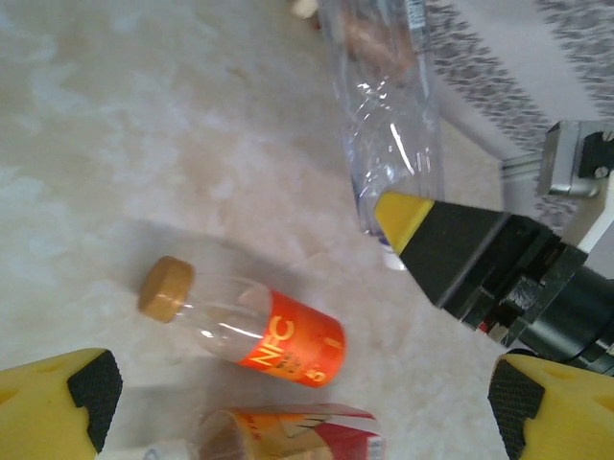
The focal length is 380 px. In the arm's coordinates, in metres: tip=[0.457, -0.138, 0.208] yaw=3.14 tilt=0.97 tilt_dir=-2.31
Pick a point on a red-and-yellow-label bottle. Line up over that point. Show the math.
Red-and-yellow-label bottle: pixel (288, 436)
Where the gripper would land: (85, 333)
Gap right in the picture ≈ 0.113 m
Gap up in the picture ≈ -0.068 m
Picture right, in the arm's axes = (cos(yaw), sin(yaw)) = (cos(3.14), sin(3.14)) = (-1.000, 0.002)
Picture up, in the arm's axes = (-sin(yaw), cos(yaw)) = (-0.002, -1.000)
Move = gap right * picture right + gap up * picture up = 0.113 * (-1.000, 0.002) + (-0.068) * (-0.002, -1.000) = (-0.113, 0.068) m
New position = tip + move = (0.457, -0.138) + (-0.113, 0.068) = (0.344, -0.070) m
Length of the move = sqrt((-0.113)^2 + 0.068^2) = 0.132 m
Lined up before the move (within 0.02 m)? 0.132 >= 0.02, so no
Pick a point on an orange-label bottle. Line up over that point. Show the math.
Orange-label bottle: pixel (259, 331)
Where the gripper would land: (85, 333)
Gap right in the picture ≈ 0.089 m
Gap up in the picture ≈ 0.002 m
Picture right, in the arm's axes = (cos(yaw), sin(yaw)) = (cos(3.14), sin(3.14)) = (-1.000, 0.002)
Picture up, in the arm's axes = (-sin(yaw), cos(yaw)) = (-0.002, -1.000)
Move = gap right * picture right + gap up * picture up = 0.089 * (-1.000, 0.002) + 0.002 * (-0.002, -1.000) = (-0.089, -0.002) m
New position = tip + move = (0.457, -0.138) + (-0.089, -0.002) = (0.368, -0.140) m
Length of the move = sqrt((-0.089)^2 + (-0.002)^2) = 0.089 m
Lined up before the move (within 0.02 m)? 0.089 >= 0.02, so no
